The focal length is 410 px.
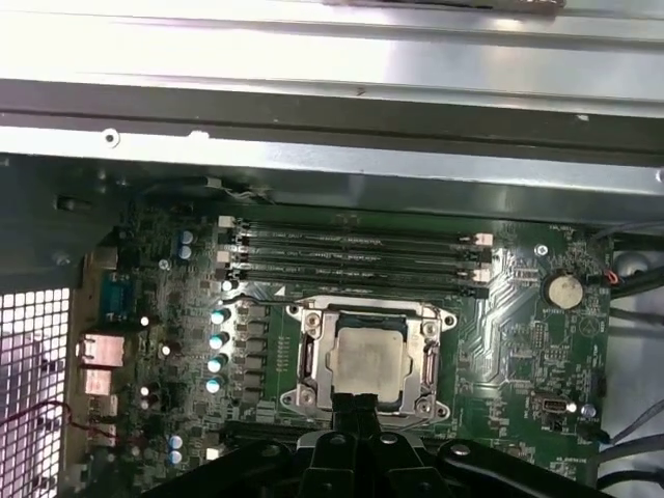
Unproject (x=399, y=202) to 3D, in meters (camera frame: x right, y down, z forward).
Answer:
(0.037, -0.027, 0.218)

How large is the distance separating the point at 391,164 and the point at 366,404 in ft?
0.29

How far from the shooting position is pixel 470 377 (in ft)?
0.81

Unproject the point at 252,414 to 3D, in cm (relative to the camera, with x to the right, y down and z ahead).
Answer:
(-4.7, 9.9, 25.1)

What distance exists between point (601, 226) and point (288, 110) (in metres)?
0.21

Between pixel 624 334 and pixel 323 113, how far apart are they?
0.858 feet

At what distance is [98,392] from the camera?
22.7 centimetres

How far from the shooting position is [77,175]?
0.17m

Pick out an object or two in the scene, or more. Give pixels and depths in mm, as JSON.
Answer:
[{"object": "cpu cover", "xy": [311, 358], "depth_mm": 247}, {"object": "shiny round capacitors", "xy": [216, 364], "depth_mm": 245}, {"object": "green motherboard", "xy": [519, 354], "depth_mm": 247}]

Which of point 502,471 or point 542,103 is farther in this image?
point 542,103

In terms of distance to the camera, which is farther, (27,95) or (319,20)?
(319,20)

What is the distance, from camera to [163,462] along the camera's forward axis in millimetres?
253

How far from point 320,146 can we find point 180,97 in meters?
0.04

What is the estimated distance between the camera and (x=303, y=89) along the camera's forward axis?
27.9 cm

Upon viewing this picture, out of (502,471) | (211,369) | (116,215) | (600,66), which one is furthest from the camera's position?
(600,66)

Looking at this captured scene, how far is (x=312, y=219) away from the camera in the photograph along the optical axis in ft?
0.82

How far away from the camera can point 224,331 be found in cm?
25.2

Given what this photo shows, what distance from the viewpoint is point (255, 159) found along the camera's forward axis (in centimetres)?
10.3
